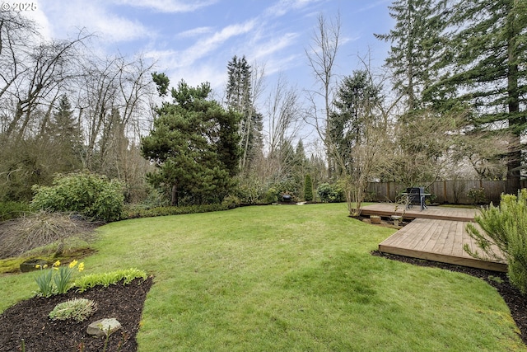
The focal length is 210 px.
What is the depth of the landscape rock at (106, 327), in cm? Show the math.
Opposite edges: (86, 332), (120, 323)
Physical size ≈ 33.4 cm
Size in pixels = √((120 − 86)² + (332 − 323)²) = 35 px
Distance from the camera = focal length × physical size ÷ size in pixels = 210 × 33.4 ÷ 35 = 200.4 cm
